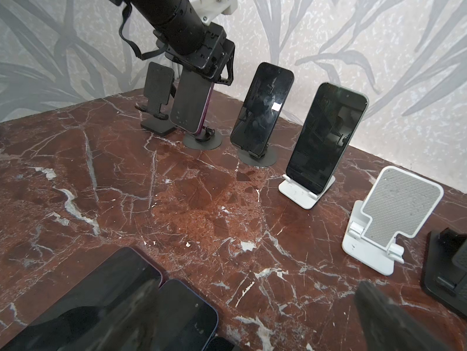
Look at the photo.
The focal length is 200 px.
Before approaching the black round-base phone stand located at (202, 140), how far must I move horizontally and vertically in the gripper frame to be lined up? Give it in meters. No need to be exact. 0.12 m to the left / 0.04 m down
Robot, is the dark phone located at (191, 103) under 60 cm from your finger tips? yep
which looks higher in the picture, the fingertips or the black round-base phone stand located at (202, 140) the black round-base phone stand located at (202, 140)
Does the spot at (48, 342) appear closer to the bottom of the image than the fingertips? yep
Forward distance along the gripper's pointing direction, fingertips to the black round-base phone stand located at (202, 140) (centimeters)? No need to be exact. around 35 cm
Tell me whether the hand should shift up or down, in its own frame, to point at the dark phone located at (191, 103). up
